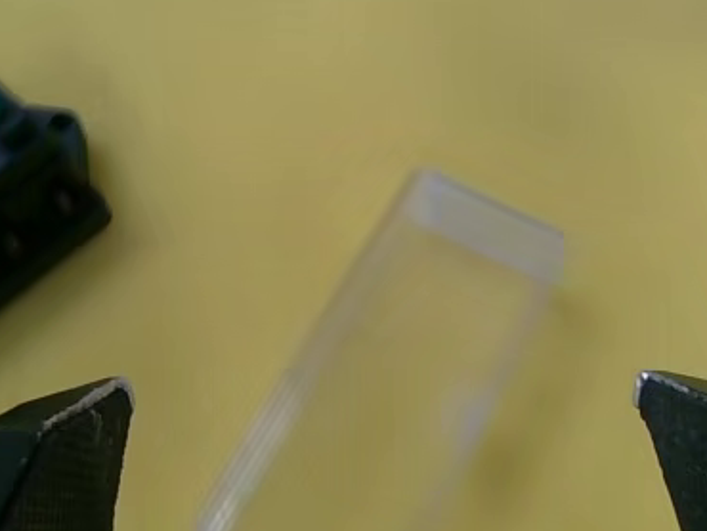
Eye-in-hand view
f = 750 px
Query: How far off is the point at (x=96, y=274) from whoever took this picture, in m? Use a full sentence.
Result: The photo places the point at (x=96, y=274) at a depth of 0.171 m.
Query: does the point at (x=371, y=348) sit further than 0.3 m away from the lens
Yes or no?
Result: No
Query: Range to the point at (x=115, y=297), in m? Use a full sentence.
Result: In this image, the depth of the point at (x=115, y=297) is roughly 0.168 m.
